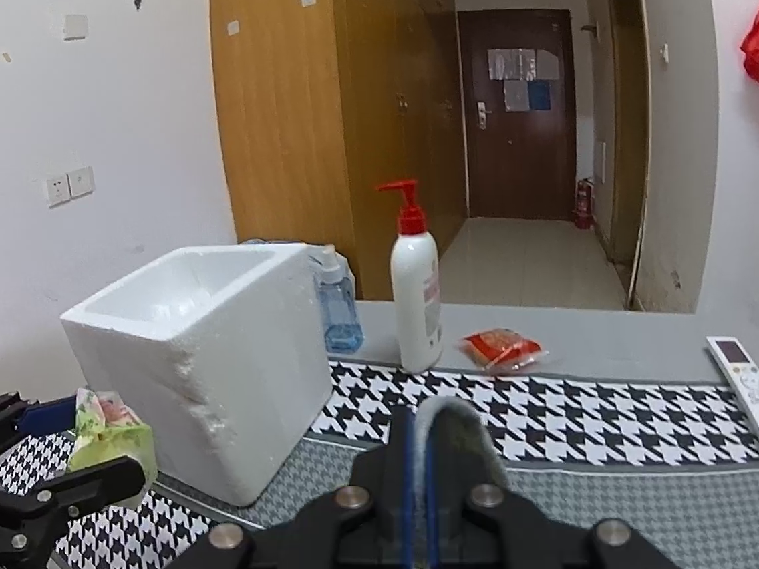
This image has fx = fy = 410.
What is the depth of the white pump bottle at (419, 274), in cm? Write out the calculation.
True size ~ 4.9 cm
Opposite edges: (390, 278), (438, 273)
Size in pixels = sqrt((438 - 390)**2 + (278 - 273)**2) = 48 px
Distance = focal length * true size / size in pixels = 410 * 4.9 / 48 = 41.9 cm
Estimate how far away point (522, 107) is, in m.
3.290
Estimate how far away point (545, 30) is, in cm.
289.2
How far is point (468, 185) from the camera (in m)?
3.750
